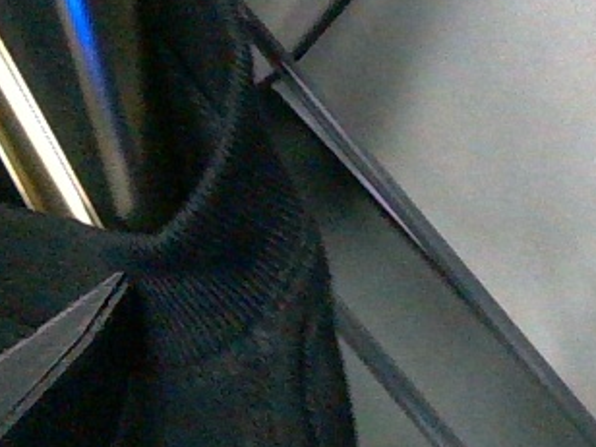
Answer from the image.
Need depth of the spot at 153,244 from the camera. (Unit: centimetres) 9.0 centimetres
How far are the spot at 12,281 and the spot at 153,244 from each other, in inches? 1.4 inches
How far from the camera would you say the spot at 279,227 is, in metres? 0.095 metres
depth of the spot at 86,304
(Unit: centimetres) 8.8 centimetres
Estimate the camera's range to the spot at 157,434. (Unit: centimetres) 10.4 centimetres
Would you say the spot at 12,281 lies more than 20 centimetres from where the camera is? nope
